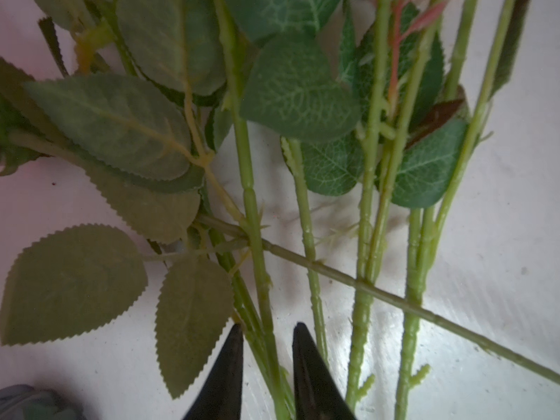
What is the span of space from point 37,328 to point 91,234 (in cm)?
3.5

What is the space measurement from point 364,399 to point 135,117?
0.17 metres

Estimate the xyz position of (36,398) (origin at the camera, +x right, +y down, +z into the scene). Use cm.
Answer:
(-13.0, 9.4, 11.9)

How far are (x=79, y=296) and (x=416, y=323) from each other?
15.1 cm

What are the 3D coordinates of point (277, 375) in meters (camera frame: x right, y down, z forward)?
(-0.002, 0.070, 0.107)

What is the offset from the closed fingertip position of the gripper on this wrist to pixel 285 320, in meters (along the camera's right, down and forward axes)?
(0.010, 0.007, 0.036)

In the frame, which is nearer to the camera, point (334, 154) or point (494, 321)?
point (334, 154)

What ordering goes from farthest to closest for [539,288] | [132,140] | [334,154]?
[539,288] > [334,154] > [132,140]

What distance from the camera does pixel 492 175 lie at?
0.12 meters

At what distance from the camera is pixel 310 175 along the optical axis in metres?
0.10

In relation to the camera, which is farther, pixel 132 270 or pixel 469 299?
pixel 469 299

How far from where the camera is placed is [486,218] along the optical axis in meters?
0.12

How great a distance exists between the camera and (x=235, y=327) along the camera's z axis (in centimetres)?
9.0

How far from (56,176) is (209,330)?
5.01 inches

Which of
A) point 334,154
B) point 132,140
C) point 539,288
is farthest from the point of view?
point 539,288

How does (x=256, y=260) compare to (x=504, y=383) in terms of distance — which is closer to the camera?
(x=256, y=260)

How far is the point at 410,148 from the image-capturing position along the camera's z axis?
0.300 ft

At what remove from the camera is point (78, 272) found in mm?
84

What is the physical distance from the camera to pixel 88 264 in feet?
0.28

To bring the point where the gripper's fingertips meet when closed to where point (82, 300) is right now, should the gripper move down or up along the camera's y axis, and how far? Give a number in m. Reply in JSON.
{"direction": "up", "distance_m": 0.017}

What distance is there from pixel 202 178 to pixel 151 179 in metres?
0.02

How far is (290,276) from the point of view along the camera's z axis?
0.423 feet

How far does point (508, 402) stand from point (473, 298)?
54 millimetres

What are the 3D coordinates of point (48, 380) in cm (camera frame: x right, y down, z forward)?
(-14.0, 9.6, 13.4)

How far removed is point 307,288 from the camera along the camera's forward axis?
129 mm

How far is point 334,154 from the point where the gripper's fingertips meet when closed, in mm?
77

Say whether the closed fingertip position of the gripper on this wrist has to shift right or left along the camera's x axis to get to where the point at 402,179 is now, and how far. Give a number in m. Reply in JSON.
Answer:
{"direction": "right", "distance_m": 0.055}
